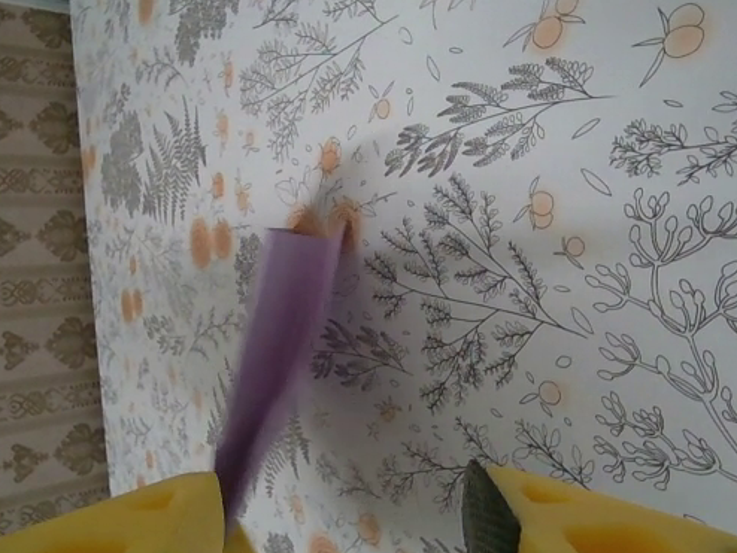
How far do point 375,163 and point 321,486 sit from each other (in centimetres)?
19.1

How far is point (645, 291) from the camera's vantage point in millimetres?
189

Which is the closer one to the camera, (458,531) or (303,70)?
(458,531)

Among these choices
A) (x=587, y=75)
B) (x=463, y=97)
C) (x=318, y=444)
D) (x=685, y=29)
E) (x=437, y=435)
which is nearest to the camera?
(x=685, y=29)

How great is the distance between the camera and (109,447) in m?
0.72

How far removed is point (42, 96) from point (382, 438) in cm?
68.6

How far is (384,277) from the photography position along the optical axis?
0.29 metres

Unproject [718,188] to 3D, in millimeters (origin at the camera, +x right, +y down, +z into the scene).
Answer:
(100, -25, 170)

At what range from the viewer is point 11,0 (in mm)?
699

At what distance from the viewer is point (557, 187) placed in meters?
0.21

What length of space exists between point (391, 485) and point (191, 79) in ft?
1.10

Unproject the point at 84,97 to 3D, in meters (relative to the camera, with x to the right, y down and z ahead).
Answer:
(-0.353, -0.222, 0.702)

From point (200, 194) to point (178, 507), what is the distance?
1.312 ft

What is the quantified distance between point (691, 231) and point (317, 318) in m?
0.19

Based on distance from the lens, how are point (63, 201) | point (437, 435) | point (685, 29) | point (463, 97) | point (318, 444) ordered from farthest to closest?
point (63, 201) > point (318, 444) > point (437, 435) > point (463, 97) > point (685, 29)

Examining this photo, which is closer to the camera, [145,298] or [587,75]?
[587,75]

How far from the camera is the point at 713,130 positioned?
0.17 m

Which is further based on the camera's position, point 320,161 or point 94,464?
point 94,464

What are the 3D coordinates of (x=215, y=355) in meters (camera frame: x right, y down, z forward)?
(-0.119, 0.061, 0.447)

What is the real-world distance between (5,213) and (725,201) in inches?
30.20

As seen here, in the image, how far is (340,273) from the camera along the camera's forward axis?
0.31 meters

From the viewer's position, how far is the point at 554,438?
0.22 metres

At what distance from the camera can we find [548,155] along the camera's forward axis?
0.21m
